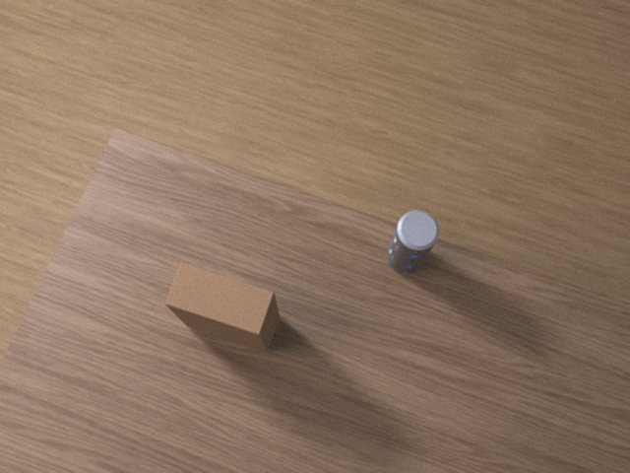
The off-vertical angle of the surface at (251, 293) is 90°.
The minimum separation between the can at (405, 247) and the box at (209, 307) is 172 mm.
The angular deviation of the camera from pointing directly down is 17°.
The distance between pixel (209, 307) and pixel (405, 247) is 257 mm.
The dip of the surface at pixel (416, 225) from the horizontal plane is 0°.
